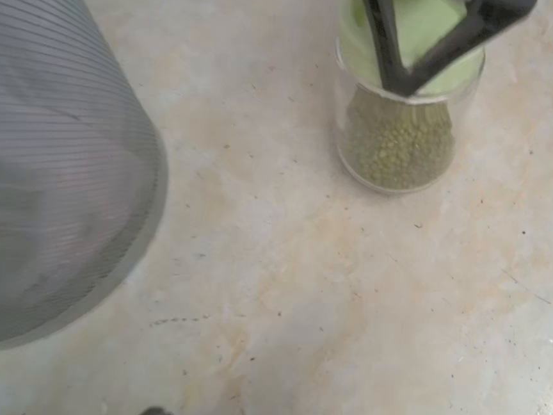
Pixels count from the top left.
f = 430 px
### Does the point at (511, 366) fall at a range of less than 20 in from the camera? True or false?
true

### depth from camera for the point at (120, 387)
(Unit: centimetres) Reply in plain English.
The point at (120, 387) appears at a camera distance of 27.9 cm.

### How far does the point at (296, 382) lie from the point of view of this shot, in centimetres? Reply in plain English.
The point at (296, 382) has a depth from the camera of 26.4 cm.

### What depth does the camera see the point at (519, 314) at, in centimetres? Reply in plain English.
The point at (519, 314) appears at a camera distance of 25.7 cm.

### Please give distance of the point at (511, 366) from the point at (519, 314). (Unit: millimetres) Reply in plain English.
Between the point at (511, 366) and the point at (519, 314), the distance is 31 mm.

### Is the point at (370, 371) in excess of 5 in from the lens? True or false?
true

